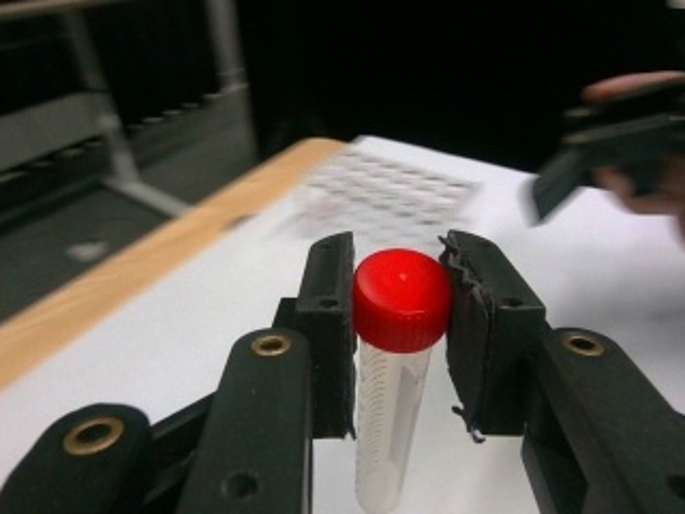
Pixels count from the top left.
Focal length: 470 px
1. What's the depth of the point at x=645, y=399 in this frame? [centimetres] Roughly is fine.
6 cm
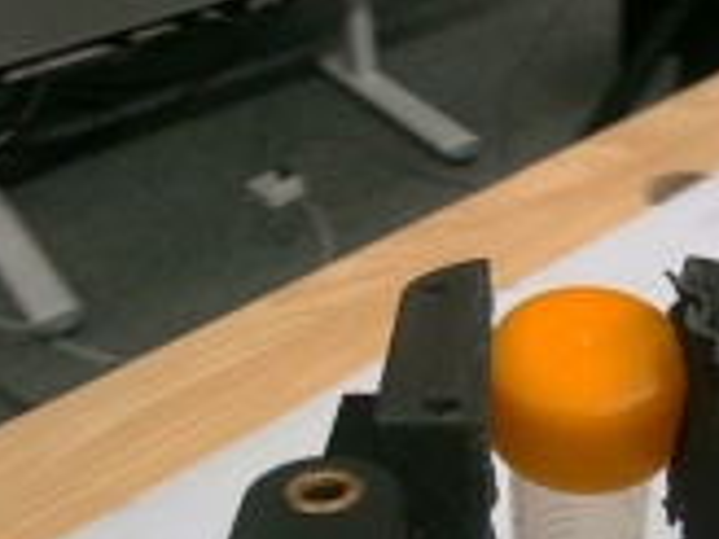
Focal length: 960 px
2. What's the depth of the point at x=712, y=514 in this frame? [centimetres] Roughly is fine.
8 cm
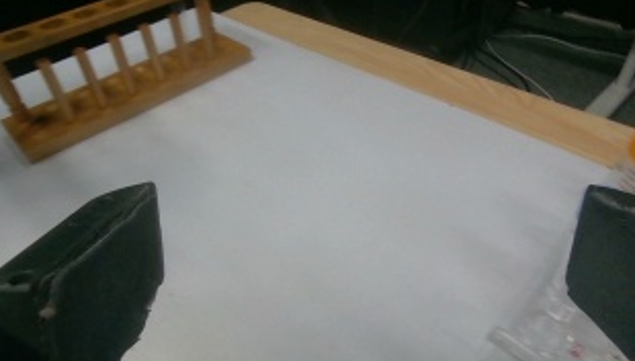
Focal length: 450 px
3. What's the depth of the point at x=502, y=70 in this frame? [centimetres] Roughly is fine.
165 cm
